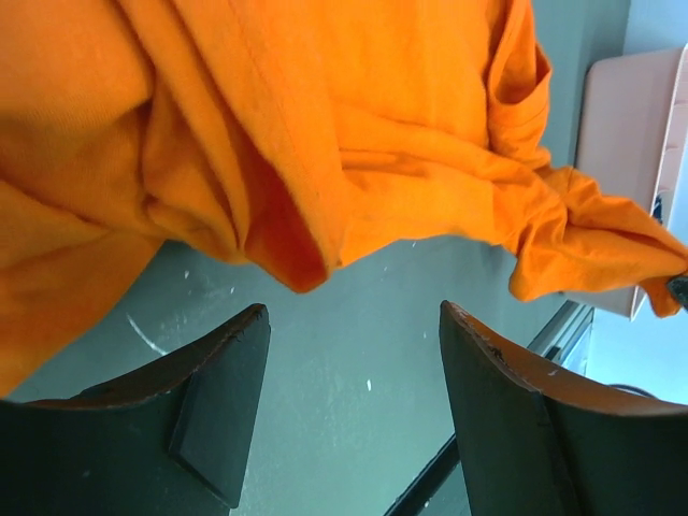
Are the gripper fingertips closer than 120mm to the orange fabric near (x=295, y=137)? Answer yes or no.
yes
